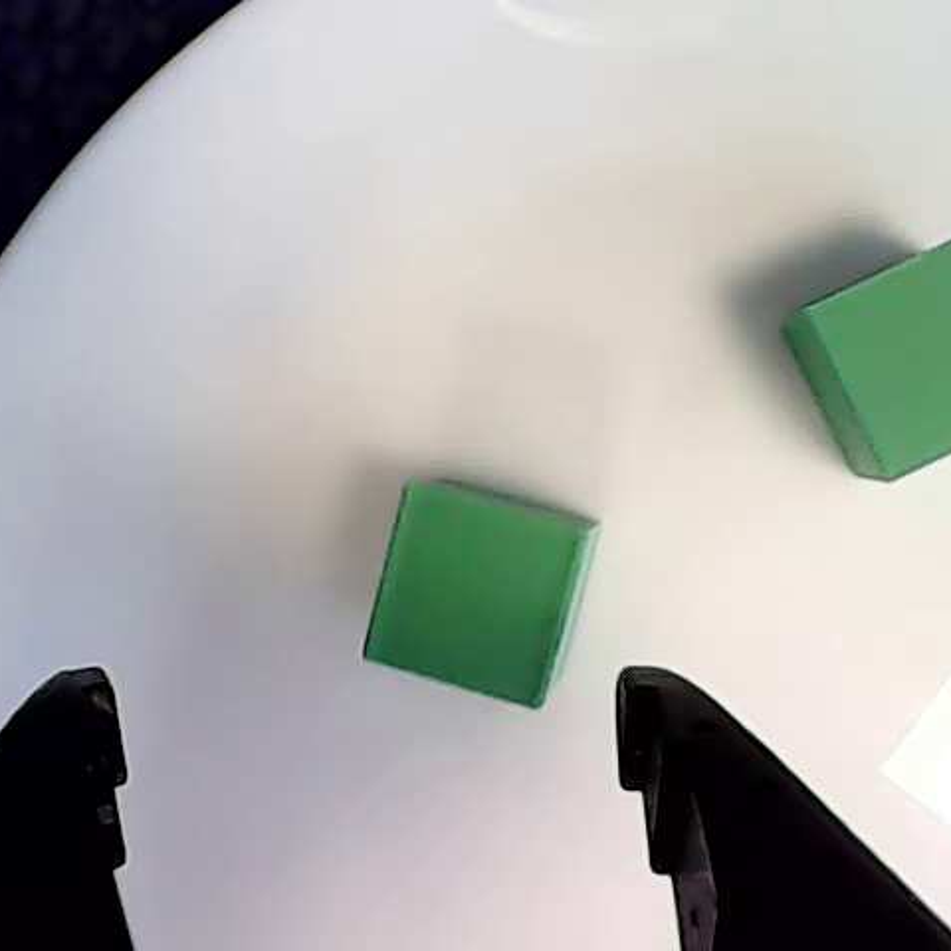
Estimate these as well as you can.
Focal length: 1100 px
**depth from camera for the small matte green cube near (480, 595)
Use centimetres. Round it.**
12 cm

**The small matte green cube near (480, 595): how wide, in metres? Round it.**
0.02 m

